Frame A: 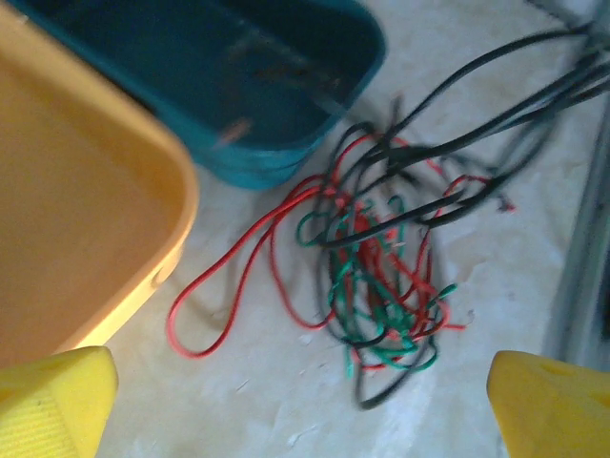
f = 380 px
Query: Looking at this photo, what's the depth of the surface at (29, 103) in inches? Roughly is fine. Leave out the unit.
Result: 10
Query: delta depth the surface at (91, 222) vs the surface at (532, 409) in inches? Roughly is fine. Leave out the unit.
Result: 6
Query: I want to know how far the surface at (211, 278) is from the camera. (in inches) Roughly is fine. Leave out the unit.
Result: 9
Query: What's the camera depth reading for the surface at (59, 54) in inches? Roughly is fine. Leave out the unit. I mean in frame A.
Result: 8
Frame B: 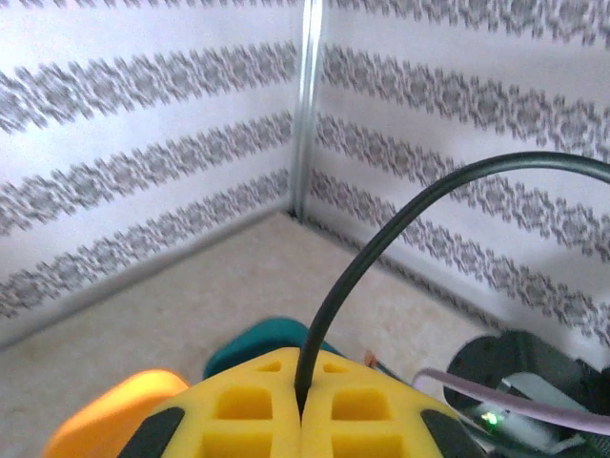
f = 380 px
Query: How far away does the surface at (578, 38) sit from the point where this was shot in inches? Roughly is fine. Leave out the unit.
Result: 18
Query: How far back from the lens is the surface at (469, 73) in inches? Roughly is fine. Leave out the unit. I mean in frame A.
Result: 14
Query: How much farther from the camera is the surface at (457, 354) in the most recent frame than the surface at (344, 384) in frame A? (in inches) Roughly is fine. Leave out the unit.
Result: 2
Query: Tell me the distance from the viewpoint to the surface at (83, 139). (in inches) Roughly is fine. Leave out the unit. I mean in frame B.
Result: 21
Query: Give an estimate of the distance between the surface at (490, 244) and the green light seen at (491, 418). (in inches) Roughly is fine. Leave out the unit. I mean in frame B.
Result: 19
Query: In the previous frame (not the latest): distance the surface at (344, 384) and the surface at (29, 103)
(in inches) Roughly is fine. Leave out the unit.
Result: 11
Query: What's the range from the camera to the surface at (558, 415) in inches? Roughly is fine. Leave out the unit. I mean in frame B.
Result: 8
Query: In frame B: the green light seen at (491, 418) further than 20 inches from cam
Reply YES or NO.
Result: NO.
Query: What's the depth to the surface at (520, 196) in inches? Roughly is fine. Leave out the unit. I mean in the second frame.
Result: 23
